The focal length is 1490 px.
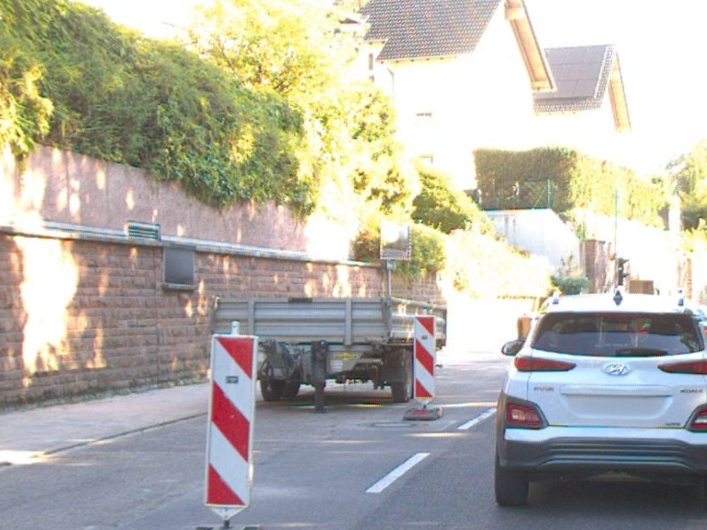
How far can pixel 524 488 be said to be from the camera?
34.8 ft

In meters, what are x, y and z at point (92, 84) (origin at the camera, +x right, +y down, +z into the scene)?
(-4.09, -2.72, 24.23)

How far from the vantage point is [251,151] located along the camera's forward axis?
31.7m

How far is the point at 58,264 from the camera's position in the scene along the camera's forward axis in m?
21.8

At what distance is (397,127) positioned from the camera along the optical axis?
53549mm

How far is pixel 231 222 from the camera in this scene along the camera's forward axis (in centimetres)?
3112

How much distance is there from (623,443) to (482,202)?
53.4 m

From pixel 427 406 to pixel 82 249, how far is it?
559cm

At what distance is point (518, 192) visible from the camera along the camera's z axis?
62.7 metres

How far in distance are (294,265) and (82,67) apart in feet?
33.0

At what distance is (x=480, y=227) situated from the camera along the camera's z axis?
59.8m

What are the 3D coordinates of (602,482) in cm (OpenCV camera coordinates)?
(185, 155, 1096)

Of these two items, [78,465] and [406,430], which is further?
[406,430]

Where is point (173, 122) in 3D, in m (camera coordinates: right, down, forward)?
(-3.22, -2.47, 27.58)

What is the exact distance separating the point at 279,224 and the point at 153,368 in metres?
9.46

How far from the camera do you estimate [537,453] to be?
33.4 feet

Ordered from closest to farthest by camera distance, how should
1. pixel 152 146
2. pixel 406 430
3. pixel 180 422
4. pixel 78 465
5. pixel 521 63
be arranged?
1. pixel 78 465
2. pixel 406 430
3. pixel 180 422
4. pixel 152 146
5. pixel 521 63

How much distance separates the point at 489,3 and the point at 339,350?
48.0m

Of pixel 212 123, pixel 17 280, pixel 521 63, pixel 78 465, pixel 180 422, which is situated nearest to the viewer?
pixel 78 465

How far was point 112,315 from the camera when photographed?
77.3 ft

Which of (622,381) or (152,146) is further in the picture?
(152,146)

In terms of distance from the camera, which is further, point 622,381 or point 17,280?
point 17,280

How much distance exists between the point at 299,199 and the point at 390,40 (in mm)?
32440
